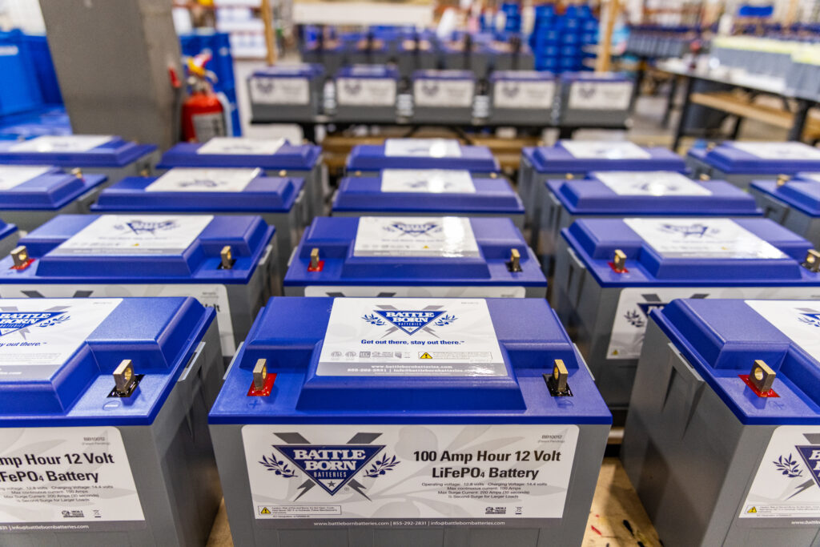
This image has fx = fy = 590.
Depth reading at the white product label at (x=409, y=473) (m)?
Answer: 0.534
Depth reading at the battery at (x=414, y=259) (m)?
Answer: 0.718
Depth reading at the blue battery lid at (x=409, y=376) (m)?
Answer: 0.516
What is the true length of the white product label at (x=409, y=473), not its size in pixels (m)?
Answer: 0.289
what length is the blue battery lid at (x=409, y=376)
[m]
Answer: 0.320
